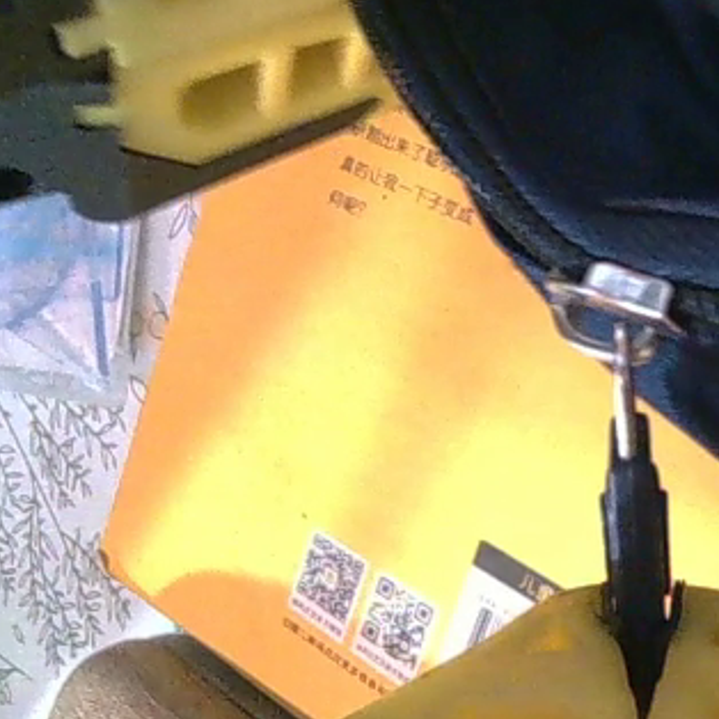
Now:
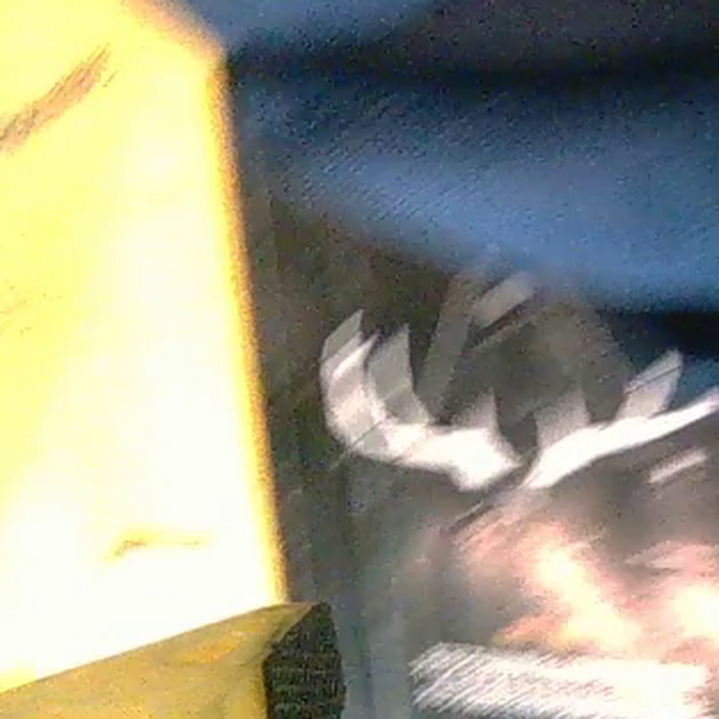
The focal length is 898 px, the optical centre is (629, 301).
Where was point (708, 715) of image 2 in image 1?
out of view
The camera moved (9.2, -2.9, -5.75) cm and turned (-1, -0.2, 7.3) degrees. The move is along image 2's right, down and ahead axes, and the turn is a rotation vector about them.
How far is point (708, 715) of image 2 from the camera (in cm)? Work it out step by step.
In image 1: out of view, so can't triangulate
Estimated depth ≈ 17.4 cm
